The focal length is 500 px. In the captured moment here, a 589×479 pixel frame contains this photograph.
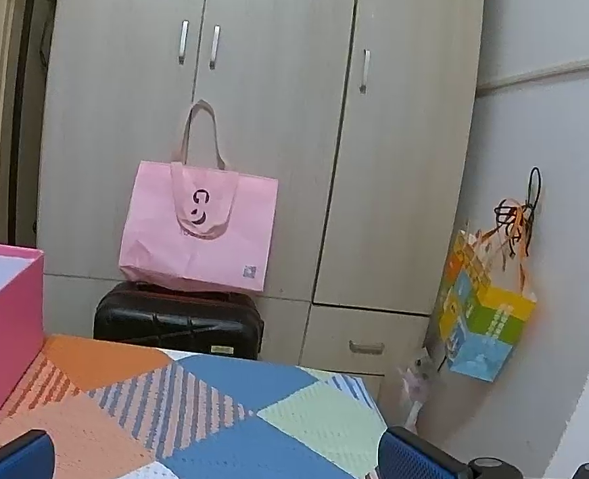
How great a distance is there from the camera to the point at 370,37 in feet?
3.856

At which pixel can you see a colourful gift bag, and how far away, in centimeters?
(482, 324), 89.9 centimeters

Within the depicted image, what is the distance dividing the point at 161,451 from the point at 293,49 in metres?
1.006

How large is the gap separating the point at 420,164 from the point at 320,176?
0.876 ft

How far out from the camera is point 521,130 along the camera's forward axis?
3.491 feet

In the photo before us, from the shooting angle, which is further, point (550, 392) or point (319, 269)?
point (319, 269)

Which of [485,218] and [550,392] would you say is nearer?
[550,392]

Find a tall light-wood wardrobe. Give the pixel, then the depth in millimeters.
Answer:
(270, 74), 1156 millimeters

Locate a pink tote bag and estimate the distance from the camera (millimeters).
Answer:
(198,229), 1082 millimeters

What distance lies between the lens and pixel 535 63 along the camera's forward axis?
1016 mm

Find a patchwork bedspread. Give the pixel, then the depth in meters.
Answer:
(222, 459), 0.380 meters

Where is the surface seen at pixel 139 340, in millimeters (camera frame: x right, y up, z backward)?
(-323, -209, -1003)

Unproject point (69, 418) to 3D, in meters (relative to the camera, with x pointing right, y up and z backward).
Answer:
(-0.194, -0.153, -0.386)

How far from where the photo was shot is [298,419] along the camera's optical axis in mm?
469

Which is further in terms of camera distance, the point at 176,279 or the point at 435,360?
the point at 435,360

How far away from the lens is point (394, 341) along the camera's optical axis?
1.373 metres

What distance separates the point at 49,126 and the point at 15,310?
840mm

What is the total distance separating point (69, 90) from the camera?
108.1cm

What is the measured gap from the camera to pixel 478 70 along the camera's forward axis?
4.315ft

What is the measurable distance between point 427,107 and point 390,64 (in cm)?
14.1

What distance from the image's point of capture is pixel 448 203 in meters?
1.301

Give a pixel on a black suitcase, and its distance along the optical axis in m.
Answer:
[178, 320], 1.014 m
